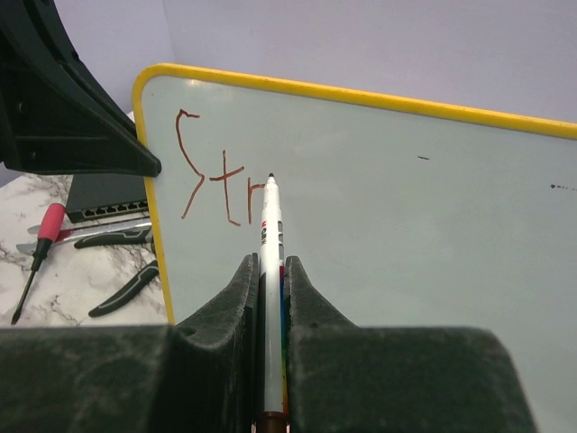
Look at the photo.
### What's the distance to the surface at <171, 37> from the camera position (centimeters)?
Roughly 76.9 cm.

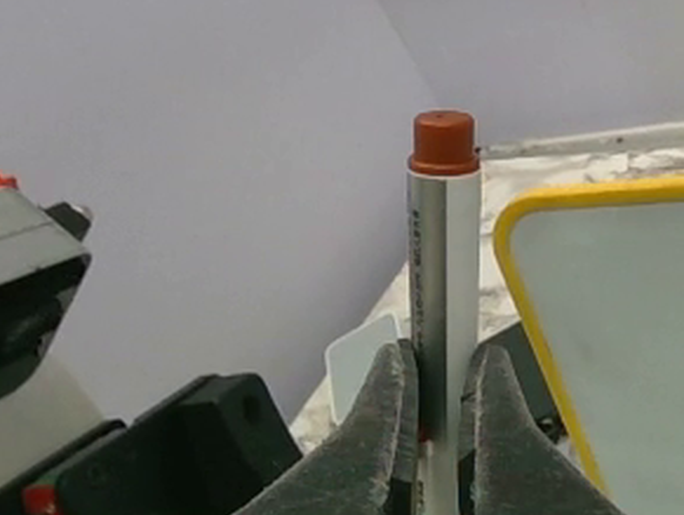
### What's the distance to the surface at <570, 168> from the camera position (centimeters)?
Roughly 83.9 cm.

